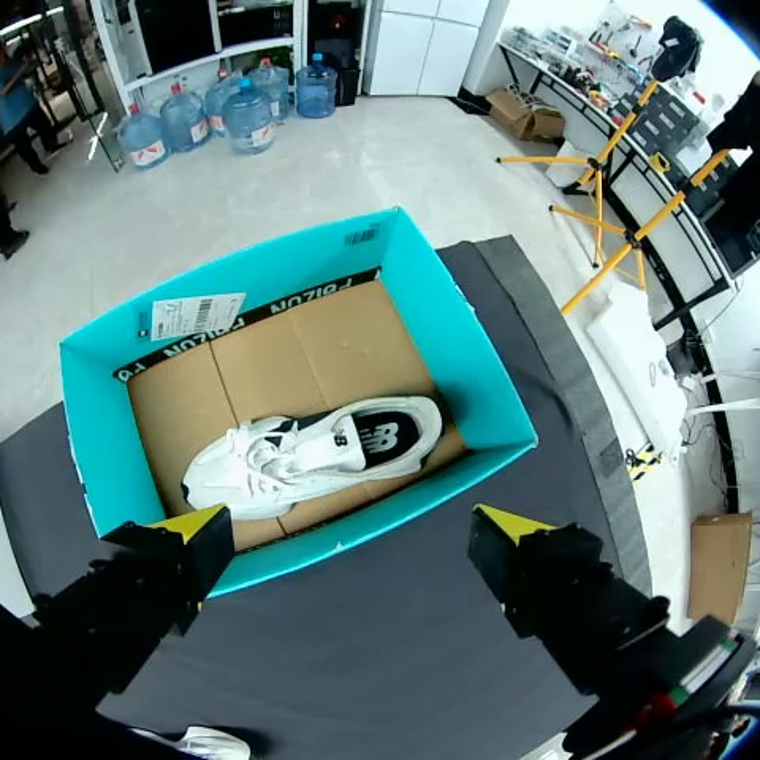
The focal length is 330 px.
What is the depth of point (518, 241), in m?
1.517
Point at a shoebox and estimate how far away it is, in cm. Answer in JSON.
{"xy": [306, 323], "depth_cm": 43.6}
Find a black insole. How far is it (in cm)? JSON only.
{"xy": [387, 434], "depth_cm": 36.2}
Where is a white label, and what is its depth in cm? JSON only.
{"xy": [205, 312], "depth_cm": 34.9}
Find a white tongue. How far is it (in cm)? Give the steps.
Pixel: (331, 450)
Endpoints: (296, 459), (359, 441)
Apparent size = √((359 - 296)² + (459 - 441)²) = 66 px
Actual size ≈ 6.2 cm
Depth = focal length × actual size / apparent size = 330 × 6.2 / 66 = 31.0 cm
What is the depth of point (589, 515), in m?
0.408
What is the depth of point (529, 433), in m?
0.274
